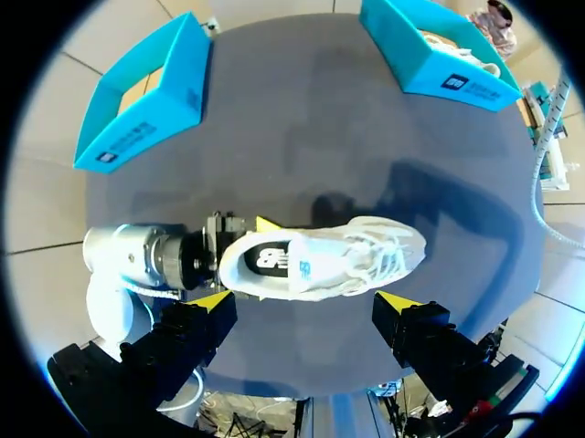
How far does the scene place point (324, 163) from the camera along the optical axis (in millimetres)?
297

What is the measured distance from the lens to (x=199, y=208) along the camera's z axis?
0.308m

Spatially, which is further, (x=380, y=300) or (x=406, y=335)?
(x=380, y=300)

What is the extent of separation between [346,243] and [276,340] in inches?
9.78

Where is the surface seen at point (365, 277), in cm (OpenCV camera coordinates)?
(7.2, 6.4, 21.6)

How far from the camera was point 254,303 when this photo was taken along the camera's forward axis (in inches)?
12.29

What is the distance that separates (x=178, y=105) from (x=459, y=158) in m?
0.536

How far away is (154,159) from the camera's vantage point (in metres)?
0.307

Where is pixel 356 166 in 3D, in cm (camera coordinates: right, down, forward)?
(8.3, -9.4, 29.6)

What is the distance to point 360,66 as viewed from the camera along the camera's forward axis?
28.4cm

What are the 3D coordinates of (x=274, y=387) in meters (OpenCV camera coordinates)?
(-0.071, 0.379, 0.323)

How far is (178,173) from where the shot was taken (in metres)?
0.306

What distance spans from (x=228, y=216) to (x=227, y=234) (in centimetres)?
5.7

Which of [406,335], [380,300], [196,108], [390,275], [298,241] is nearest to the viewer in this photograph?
[406,335]

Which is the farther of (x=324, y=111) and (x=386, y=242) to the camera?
(x=324, y=111)

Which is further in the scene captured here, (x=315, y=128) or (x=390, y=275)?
(x=315, y=128)

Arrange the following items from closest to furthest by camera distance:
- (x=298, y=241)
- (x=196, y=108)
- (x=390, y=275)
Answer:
1. (x=298, y=241)
2. (x=390, y=275)
3. (x=196, y=108)

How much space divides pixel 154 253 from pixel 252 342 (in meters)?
0.247

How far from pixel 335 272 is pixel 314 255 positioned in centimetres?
3.7

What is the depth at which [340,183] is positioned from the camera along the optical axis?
11.74 inches

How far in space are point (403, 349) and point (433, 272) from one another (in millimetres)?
311

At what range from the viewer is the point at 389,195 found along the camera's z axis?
0.296m

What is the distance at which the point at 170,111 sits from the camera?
0.226m
